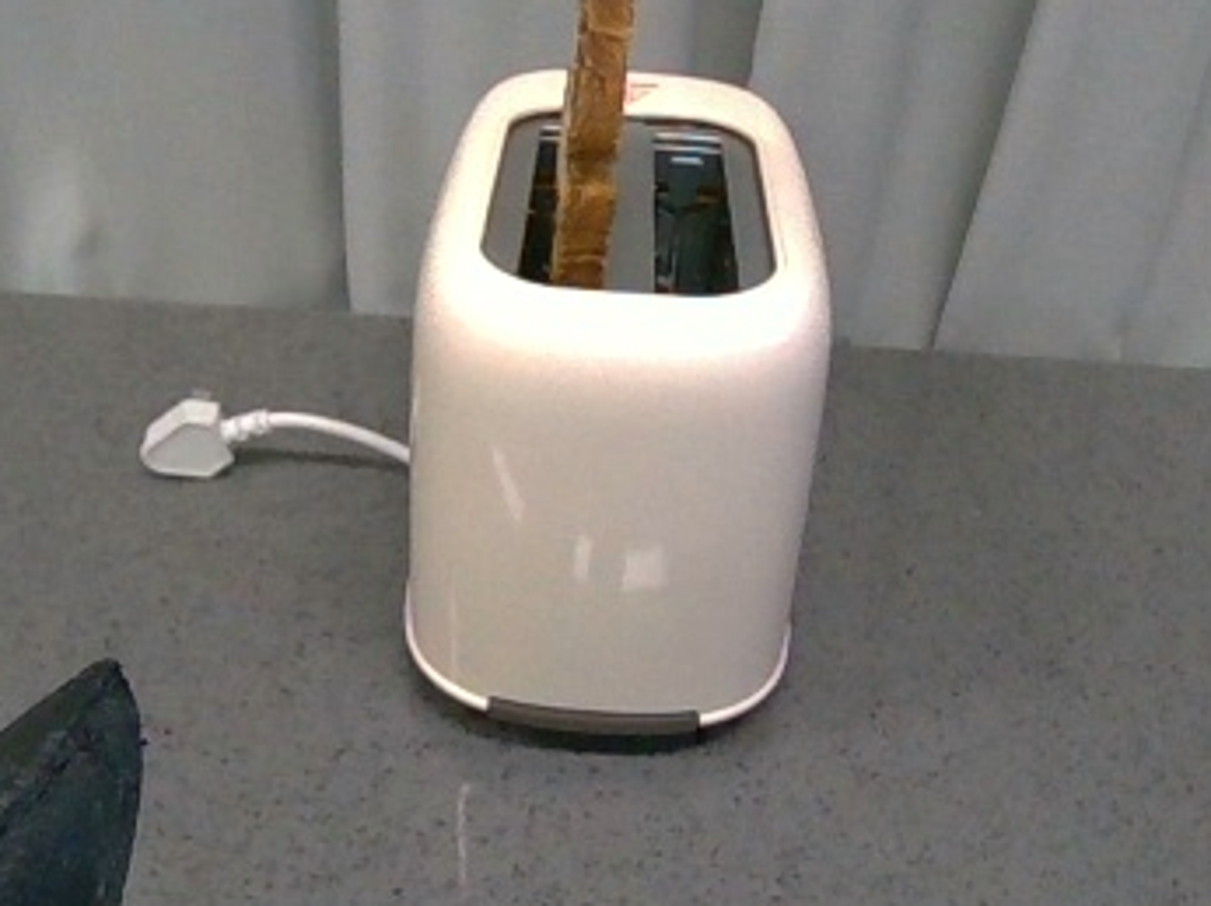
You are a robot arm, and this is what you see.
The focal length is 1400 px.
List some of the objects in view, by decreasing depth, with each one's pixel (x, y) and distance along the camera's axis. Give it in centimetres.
white power plug: [187, 439]; 58.9 cm
white toaster: [610, 484]; 41.3 cm

